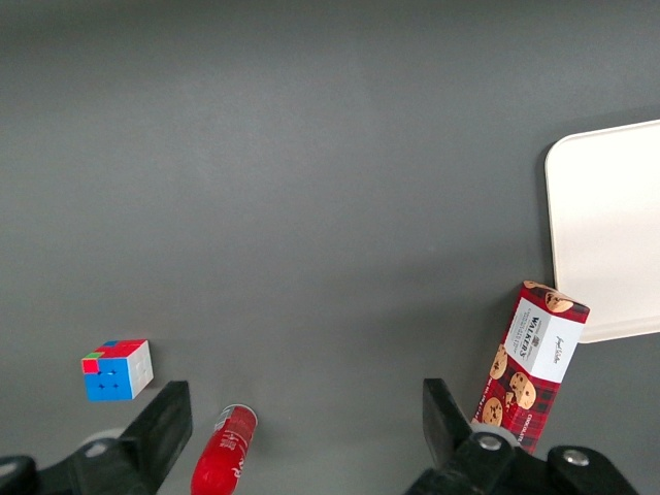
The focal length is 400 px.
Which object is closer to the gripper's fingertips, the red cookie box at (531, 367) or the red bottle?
the red bottle

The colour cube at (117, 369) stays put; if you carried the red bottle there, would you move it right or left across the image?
left

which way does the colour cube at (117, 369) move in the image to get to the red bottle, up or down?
down

